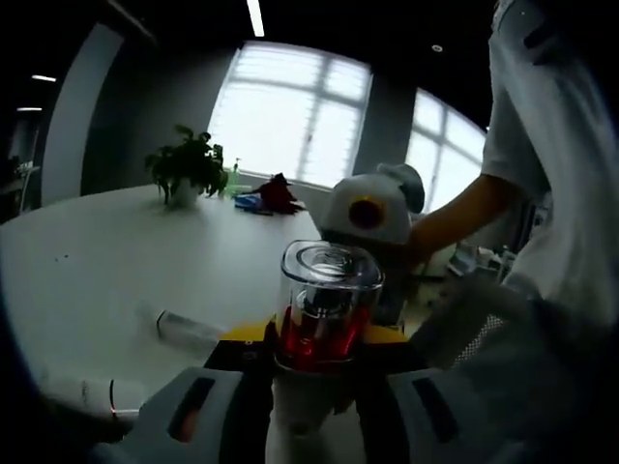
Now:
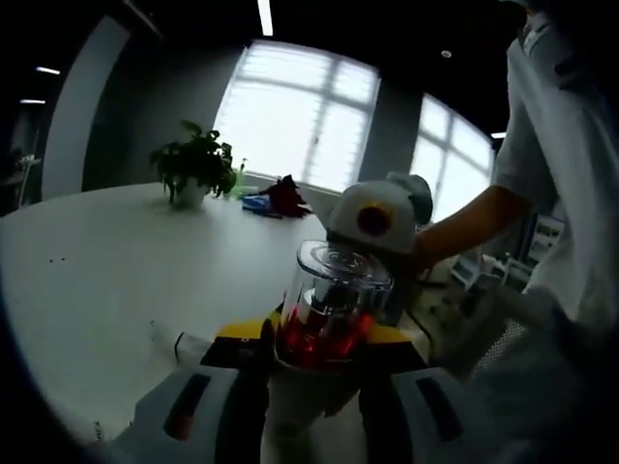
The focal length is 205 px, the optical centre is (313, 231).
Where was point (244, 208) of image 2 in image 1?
[236, 206]
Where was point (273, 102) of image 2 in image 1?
[266, 102]
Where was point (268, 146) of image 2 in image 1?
[262, 145]
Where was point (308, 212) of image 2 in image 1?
[299, 208]
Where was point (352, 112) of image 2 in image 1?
[345, 109]
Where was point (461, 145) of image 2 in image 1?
[456, 139]
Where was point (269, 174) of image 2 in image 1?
[263, 173]
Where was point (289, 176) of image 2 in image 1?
[280, 174]
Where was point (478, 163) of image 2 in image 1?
[473, 156]
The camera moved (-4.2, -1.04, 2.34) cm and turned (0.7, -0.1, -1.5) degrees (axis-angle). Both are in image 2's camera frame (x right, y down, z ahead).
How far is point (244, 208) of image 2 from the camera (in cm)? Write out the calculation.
Same point in image 1: (236, 206)
Lens distortion: small
Without the rotation = (236, 206) rotated by (-0.7, 0.1, 1.5) degrees = (237, 207)
Shift in x = 237 - 244 = -7 px, too small to triangulate
Depth by eye ≈ 96.5 cm
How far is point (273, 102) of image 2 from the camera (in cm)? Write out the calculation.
Same point in image 1: (266, 102)
Lens distortion: too large to triangulate
Depth by eye ≈ 201.8 cm
